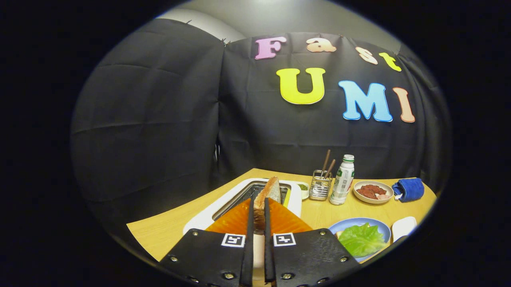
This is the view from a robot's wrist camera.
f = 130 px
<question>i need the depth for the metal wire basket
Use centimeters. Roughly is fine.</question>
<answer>About 41 centimeters</answer>
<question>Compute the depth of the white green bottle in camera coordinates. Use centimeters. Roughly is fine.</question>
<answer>About 33 centimeters</answer>
